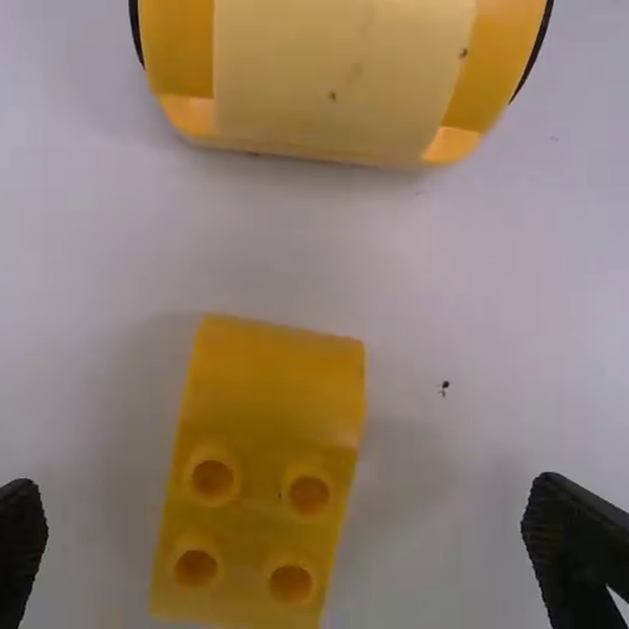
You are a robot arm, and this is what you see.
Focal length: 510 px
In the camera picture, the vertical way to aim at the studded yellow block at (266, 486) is up.
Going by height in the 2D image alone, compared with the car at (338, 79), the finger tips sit lower.
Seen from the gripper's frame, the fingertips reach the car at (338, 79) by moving 0.7cm to the right, 7.2cm up and 0.3cm forward.
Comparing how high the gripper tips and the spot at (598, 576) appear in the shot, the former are higher.
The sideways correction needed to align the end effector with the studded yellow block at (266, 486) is 0.3cm to the left.
